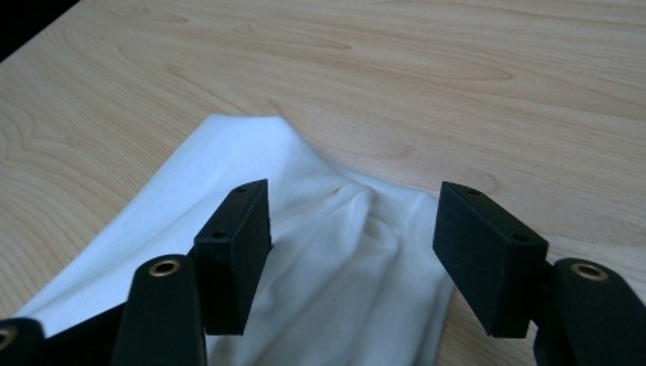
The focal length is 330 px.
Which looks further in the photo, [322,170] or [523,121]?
[523,121]

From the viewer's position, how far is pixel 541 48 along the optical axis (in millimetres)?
171

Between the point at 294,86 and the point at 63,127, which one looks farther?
the point at 63,127

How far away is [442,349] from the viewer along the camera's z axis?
0.11 meters

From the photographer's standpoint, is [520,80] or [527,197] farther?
[520,80]

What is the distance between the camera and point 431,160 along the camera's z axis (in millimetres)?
155

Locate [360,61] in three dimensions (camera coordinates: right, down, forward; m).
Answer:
(0.024, -0.075, 0.206)

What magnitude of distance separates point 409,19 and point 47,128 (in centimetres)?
29.8

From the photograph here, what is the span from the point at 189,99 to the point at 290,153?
152mm

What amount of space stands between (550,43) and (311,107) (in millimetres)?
131

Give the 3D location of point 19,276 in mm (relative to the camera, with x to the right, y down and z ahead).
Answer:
(-178, 55, 193)

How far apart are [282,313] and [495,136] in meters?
0.12

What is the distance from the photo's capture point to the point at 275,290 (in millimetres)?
88

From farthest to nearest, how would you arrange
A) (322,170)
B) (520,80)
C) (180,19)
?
(180,19), (520,80), (322,170)

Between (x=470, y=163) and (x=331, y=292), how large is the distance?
0.09 metres

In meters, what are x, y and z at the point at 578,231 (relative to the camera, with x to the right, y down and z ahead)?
(0.095, 0.018, 0.122)

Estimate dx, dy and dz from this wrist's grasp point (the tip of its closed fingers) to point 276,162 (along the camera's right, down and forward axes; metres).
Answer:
(-0.025, -0.014, 0.004)

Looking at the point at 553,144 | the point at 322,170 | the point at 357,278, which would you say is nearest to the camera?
the point at 357,278

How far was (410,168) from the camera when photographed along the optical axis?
156 mm

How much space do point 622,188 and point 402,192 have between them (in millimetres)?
82

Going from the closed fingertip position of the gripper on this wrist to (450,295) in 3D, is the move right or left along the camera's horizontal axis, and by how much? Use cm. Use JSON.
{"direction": "right", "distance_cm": 3.2}

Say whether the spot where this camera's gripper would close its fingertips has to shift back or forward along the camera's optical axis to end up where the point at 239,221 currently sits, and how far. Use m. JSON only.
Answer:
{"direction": "back", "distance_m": 0.041}

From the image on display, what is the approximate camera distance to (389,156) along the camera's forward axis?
16.3 centimetres

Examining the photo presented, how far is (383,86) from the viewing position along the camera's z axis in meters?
0.19

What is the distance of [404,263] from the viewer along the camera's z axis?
101mm

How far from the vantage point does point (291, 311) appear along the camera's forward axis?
0.282 feet

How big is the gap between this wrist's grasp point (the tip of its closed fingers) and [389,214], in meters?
0.02
